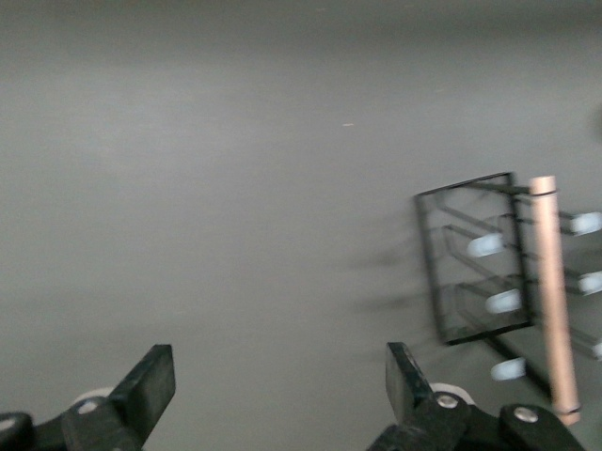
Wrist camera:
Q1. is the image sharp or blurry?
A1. a bit blurry, soft focus

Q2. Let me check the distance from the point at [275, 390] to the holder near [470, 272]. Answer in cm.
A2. My estimate is 33.4 cm.

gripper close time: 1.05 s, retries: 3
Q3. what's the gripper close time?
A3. 1.05 s

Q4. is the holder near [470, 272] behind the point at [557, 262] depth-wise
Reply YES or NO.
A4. YES

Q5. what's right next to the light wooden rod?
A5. A black wire rack with white-tipped prongs is next to the rod.

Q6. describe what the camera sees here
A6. A black wire rack with white tips and a wooden rod sits on a plain grey surface, with two black gripper fingers at the bottom edge.

